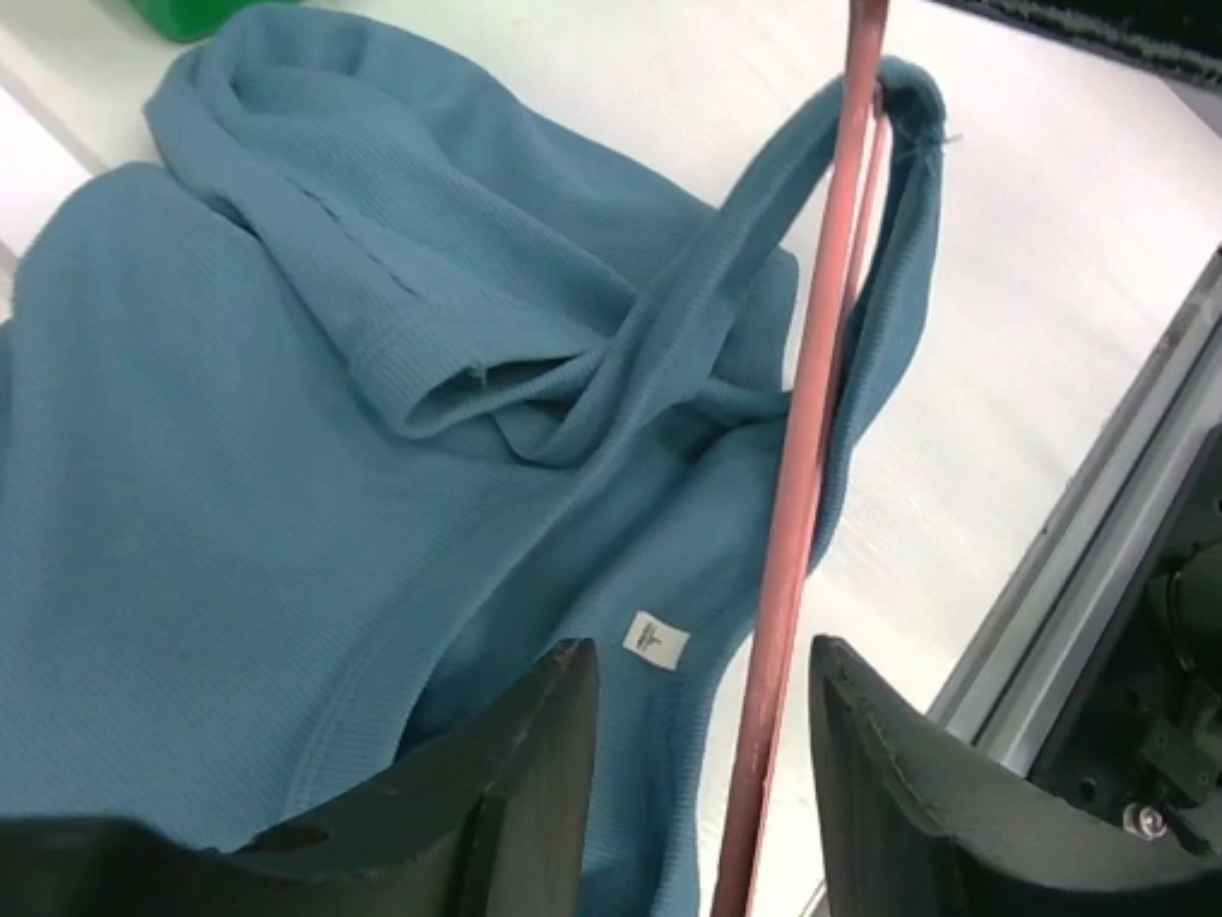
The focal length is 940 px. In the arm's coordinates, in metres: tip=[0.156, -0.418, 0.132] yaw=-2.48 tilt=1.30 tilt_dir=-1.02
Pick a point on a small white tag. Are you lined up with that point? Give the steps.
Small white tag: at (657, 643)
Going straight down, the gripper lands at: (698, 664)
Gap right in the image ≈ 0.021 m (measured parallel to the ground, though from here the point appears left of the landing spot)
Gap up in the image ≈ 0.030 m
Image right, in the arm's axes = (cos(yaw), sin(yaw)) = (cos(-2.48), sin(-2.48)) = (-0.789, -0.614)
Image up, in the arm's axes = (-sin(yaw), cos(yaw)) = (0.614, -0.789)
Move = gap right · image right + gap up · image up = 0.021 · (-0.789, -0.614) + 0.030 · (0.614, -0.789) = (0.002, -0.037) m
New position = tip + move = (0.156, -0.418) + (0.002, -0.037) = (0.158, -0.455) m
Length of the move = √(0.002² + (-0.037)²) = 0.037 m
Lined up (within 0.02 m)? 0.037 ≥ 0.02, so no
